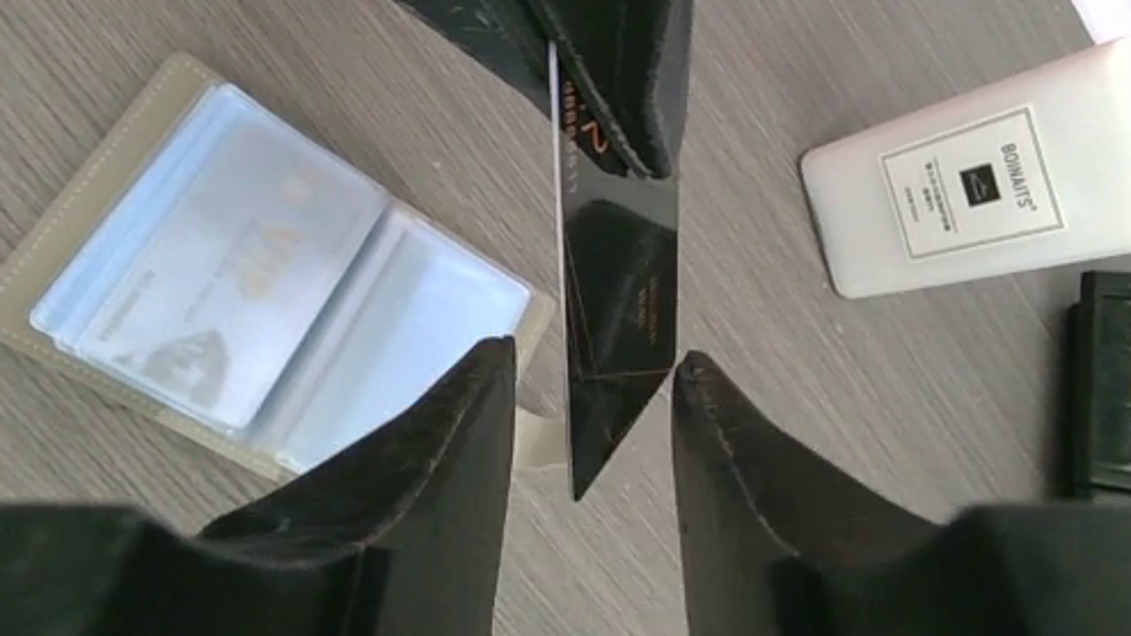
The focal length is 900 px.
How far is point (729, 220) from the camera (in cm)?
40.6
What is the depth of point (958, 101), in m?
0.36
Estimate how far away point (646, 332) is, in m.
0.16
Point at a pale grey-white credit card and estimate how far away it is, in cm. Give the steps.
Pixel: (202, 326)
Endpoints: (153, 394), (318, 146)
Size in pixels = √((318 − 153)² + (394 − 146)²) = 298 px
True size ≈ 9.3 cm
Distance from the camera = focal length × true size ÷ size in pixels = 900 × 9.3 ÷ 298 = 28.1 cm
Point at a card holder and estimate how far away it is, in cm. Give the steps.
Pixel: (223, 275)
Endpoints: (181, 434), (357, 171)
Size in pixels = √((357 − 181)² + (434 − 171)²) = 316 px
True size ≈ 10.0 cm
Distance from the camera = focal length × true size ÷ size in pixels = 900 × 10.0 ÷ 316 = 28.5 cm
